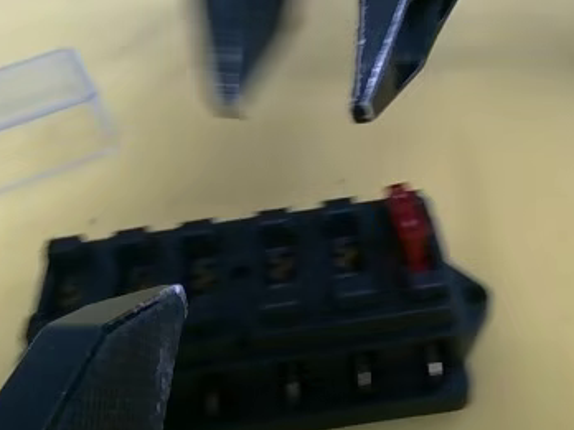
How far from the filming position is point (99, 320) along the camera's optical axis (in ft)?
0.264

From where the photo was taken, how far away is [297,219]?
5.89 inches

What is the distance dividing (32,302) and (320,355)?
0.088m

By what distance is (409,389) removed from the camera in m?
0.135

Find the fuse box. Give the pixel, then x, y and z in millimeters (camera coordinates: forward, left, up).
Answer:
(254,315), at (133, 6, -21)

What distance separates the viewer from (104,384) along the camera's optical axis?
0.239ft

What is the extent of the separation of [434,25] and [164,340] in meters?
0.078

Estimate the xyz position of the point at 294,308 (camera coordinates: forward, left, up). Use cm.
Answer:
(13.3, -0.2, -1.9)

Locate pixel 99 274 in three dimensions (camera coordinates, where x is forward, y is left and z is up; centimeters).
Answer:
(15.0, 4.2, -1.4)

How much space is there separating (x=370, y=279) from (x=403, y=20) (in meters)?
0.051

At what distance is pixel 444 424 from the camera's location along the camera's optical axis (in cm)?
13.8

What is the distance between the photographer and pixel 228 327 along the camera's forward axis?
132mm

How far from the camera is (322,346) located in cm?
13.2

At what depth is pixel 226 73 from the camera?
0.434 ft

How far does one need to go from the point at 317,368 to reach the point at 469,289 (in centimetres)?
4.3
